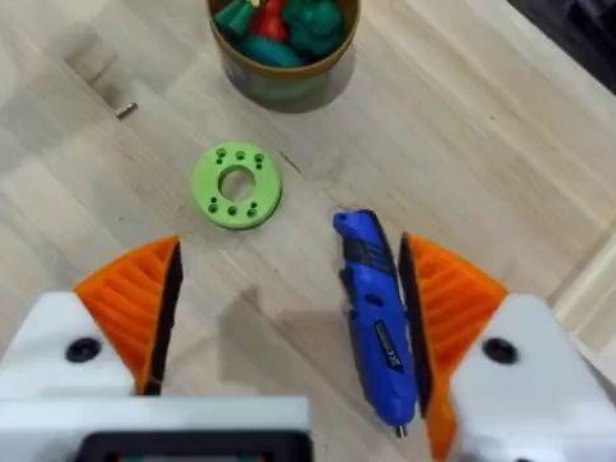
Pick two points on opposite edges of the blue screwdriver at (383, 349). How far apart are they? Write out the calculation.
Real size ≈ 21.7 cm
Opposite edges: (361, 210), (398, 435)
Size in the image = √((398 − 361)² + (435 − 210)²) = 228 px
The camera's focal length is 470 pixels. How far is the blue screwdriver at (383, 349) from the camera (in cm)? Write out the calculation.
Depth = focal length × real size / size in the image = 470 × 21.7 / 228 = 44.7 cm
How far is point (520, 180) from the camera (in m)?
0.51
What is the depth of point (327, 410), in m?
0.46
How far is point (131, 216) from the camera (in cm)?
47.9
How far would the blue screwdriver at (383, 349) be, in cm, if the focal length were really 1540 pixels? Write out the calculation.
Depth = focal length × real size / size in the image = 1540 × 21.7 / 228 = 146.6 cm
